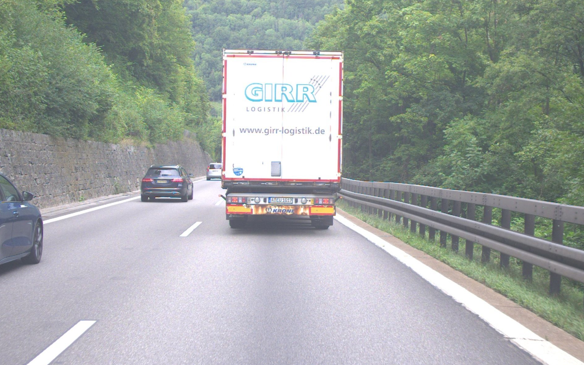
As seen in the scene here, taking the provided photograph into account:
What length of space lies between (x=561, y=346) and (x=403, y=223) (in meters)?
18.6

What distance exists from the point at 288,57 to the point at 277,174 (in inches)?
95.0

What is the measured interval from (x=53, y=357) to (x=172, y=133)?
63488 millimetres

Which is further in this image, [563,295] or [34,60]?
[34,60]

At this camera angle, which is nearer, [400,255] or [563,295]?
[563,295]

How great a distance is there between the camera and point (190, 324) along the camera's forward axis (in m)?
10.2

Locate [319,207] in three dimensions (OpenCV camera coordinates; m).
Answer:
(0.57, 0.50, 22.04)

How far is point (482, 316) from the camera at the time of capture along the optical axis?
36.1 feet

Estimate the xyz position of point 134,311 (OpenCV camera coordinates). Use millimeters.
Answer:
(-1644, 1342, 11031)

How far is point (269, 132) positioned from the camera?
21674mm

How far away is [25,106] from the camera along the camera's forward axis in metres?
31.0

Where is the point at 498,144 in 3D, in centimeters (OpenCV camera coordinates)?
(939, -174, 4803)

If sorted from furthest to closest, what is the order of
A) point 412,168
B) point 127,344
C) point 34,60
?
point 412,168, point 34,60, point 127,344

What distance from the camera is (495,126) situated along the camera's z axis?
47.7 metres

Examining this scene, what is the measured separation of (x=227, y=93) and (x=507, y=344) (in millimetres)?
13238

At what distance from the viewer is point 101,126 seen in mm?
45536

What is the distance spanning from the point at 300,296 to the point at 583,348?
4.10 m

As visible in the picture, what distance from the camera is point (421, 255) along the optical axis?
61.4 feet

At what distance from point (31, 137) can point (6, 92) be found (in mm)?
2238

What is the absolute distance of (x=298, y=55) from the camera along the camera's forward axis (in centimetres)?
2165

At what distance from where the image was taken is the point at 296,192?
2555 cm

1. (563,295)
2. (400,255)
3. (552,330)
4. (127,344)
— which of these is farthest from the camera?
(400,255)

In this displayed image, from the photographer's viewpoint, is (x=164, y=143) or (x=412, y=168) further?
(x=164, y=143)
